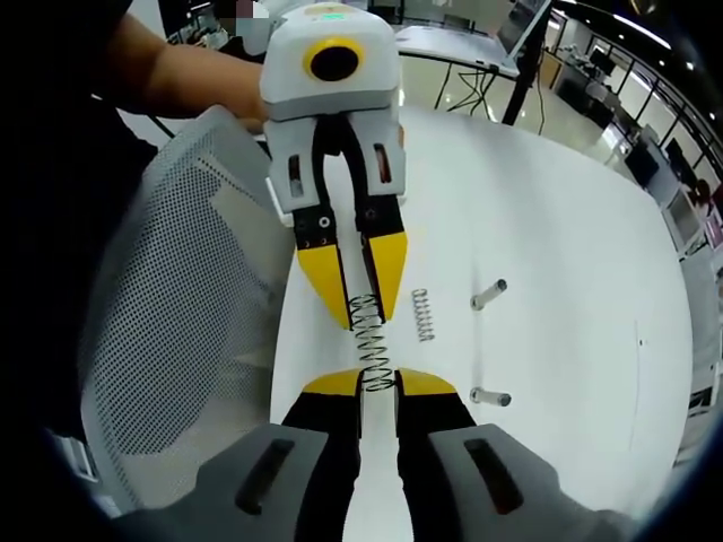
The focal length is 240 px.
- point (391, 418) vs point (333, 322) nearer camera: point (391, 418)
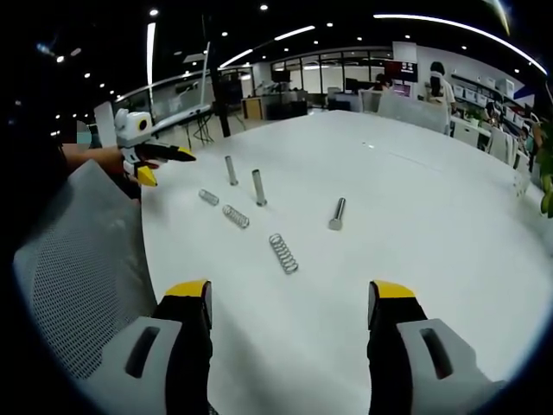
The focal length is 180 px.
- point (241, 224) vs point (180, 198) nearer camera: point (241, 224)
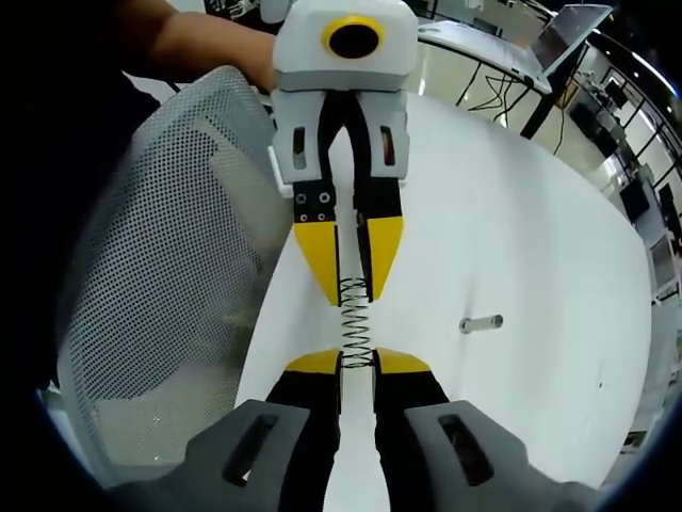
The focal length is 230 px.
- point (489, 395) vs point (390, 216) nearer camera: point (390, 216)
